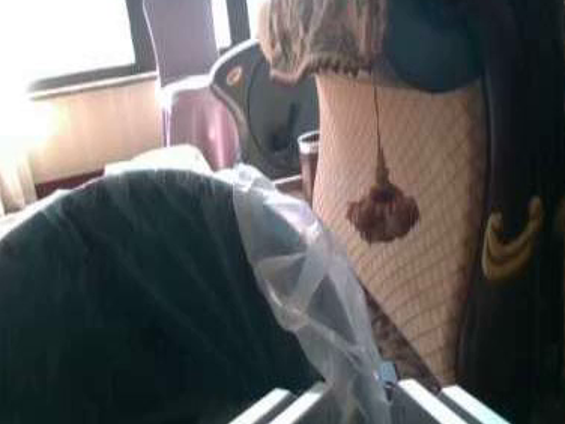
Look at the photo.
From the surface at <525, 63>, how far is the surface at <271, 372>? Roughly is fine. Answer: 63 cm
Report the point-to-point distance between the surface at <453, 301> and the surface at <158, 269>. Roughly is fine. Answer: 65 cm
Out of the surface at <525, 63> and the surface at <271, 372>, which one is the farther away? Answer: the surface at <525, 63>
